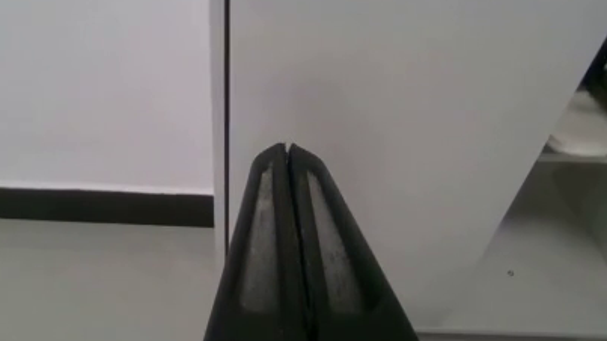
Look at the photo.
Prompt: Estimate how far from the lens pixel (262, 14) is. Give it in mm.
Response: Somewhere near 327 mm.

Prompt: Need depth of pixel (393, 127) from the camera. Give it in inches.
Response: It's 15.7 in away.

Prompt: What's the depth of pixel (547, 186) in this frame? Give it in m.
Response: Looks like 0.809 m.

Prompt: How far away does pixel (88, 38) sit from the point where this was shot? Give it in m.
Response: Roughly 0.631 m.

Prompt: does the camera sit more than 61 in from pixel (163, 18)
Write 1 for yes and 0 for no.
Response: 0

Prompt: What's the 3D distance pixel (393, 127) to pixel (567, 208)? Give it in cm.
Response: It comes to 51.3 cm.

